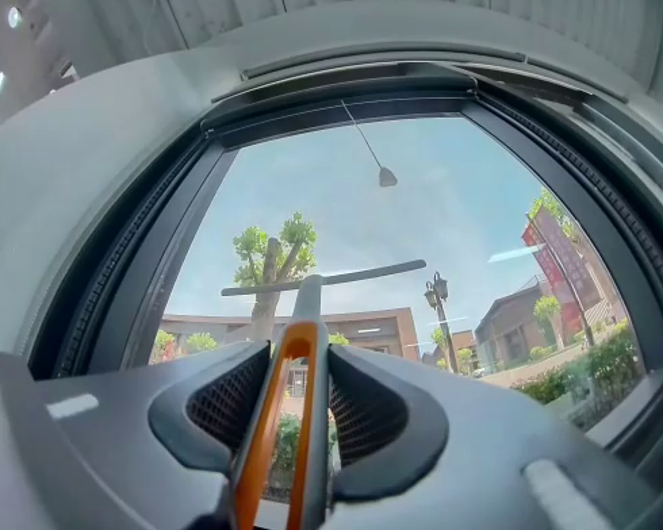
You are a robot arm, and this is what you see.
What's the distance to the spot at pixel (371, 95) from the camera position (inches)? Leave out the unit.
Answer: 16.6
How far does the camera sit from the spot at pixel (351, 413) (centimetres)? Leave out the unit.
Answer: 8.0
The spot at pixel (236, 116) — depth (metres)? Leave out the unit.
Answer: 0.441
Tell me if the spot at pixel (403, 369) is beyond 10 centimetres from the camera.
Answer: no
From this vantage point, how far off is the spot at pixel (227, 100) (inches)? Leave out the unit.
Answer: 20.6
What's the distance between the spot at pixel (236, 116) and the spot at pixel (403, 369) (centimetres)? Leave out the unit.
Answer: 64.7
